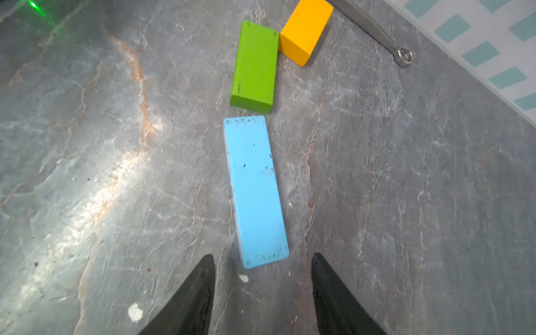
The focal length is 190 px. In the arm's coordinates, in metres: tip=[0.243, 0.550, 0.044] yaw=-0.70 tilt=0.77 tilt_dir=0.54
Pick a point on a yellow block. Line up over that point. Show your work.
Yellow block: pixel (300, 34)
Spot straight below the gripper: (256, 262)
Gap right in the image ≈ 0.033 m
Gap up in the image ≈ 0.158 m
Image right, in the arm's axes = (cos(yaw), sin(yaw)) = (cos(-0.70), sin(-0.70)) = (0.765, -0.644)
Image up, in the arm's axes = (-sin(yaw), cos(yaw)) = (0.644, 0.765)
Move = gap right * image right + gap up * image up = 0.033 * (0.765, -0.644) + 0.158 * (0.644, 0.765) = (0.127, 0.100) m
Target = tip + move = (0.243, 0.550) + (0.127, 0.100) = (0.370, 0.650) m
Length of the move = sqrt(0.127^2 + 0.100^2) = 0.162 m
Lined up already (within 0.02 m)? 0.162 >= 0.02, so no
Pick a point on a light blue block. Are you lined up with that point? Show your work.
Light blue block: pixel (263, 243)
Spot straight below the gripper: (256, 262)
Gap right in the image ≈ 0.004 m
Gap up in the image ≈ 0.010 m
Image right, in the arm's axes = (cos(yaw), sin(yaw)) = (cos(-0.70), sin(-0.70)) = (0.765, -0.644)
Image up, in the arm's axes = (-sin(yaw), cos(yaw)) = (0.644, 0.765)
Move = gap right * image right + gap up * image up = 0.004 * (0.765, -0.644) + 0.010 * (0.644, 0.765) = (0.010, 0.005) m
Target = tip + move = (0.243, 0.550) + (0.010, 0.005) = (0.253, 0.555) m
Length of the move = sqrt(0.010^2 + 0.005^2) = 0.011 m
Lined up (within 0.02 m)? 0.011 < 0.02, so yes
